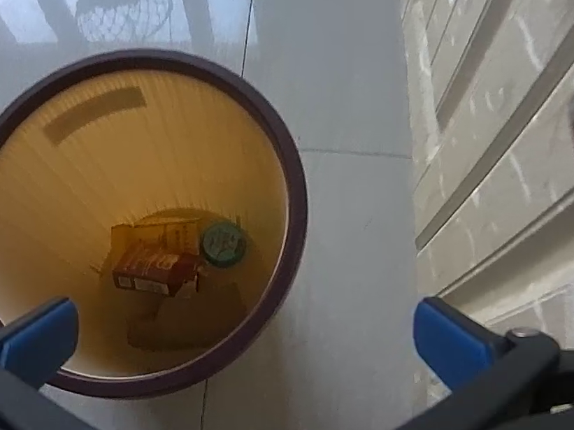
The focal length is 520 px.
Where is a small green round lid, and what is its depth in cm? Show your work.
Position in the image: (224, 242)
Opposite edges: (216, 267), (231, 221)
Span in the image = sqrt((231 - 216)^2 + (267 - 221)^2) = 48 px
Actual span ≈ 5.4 cm
Distance from the camera = focal length * actual span / span in the image = 520 * 5.4 / 48 = 58.5 cm
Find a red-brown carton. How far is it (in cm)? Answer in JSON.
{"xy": [155, 272], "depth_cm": 49.6}
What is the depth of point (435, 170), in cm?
43.7
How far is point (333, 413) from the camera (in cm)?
49.9
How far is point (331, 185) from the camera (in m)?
0.605
